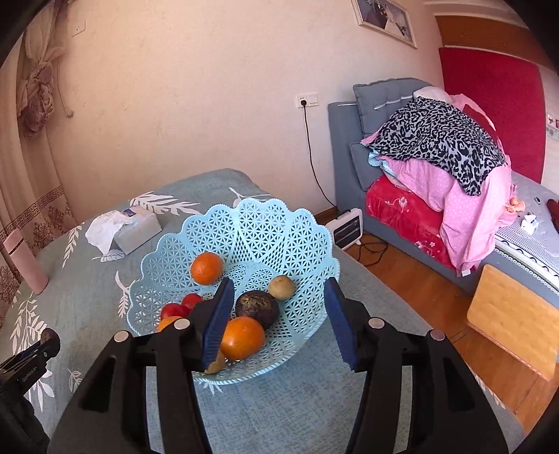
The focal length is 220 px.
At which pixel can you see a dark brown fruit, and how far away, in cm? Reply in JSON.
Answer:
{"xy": [257, 309], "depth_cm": 18.3}

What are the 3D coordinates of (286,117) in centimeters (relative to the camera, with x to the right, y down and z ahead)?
(5.9, -68.7, 119.4)

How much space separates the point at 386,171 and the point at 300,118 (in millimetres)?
633

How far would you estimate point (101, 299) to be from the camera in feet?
0.788

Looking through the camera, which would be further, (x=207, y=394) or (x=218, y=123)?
(x=218, y=123)

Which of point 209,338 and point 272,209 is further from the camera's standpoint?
point 272,209

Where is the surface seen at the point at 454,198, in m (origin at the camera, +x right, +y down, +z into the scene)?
(0.830, -0.144, 0.746)

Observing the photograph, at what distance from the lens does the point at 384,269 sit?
1139 mm

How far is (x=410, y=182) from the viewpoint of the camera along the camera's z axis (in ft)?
3.352

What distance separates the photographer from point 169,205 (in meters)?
0.467

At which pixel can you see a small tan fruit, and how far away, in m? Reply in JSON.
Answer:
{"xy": [281, 287], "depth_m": 0.197}

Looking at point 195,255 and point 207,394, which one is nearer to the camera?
point 207,394

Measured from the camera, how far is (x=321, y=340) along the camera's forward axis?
0.169 meters

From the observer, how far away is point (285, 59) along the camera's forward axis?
101.7 centimetres

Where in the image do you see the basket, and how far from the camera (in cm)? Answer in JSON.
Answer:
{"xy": [245, 231], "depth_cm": 27.3}

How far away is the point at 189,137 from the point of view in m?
0.988

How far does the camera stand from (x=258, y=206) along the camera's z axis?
26.4 centimetres

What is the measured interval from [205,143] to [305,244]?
1033 mm

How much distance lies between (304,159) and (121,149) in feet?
3.669

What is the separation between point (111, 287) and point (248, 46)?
1300 millimetres

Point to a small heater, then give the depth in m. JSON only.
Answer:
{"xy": [348, 229], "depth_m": 1.285}
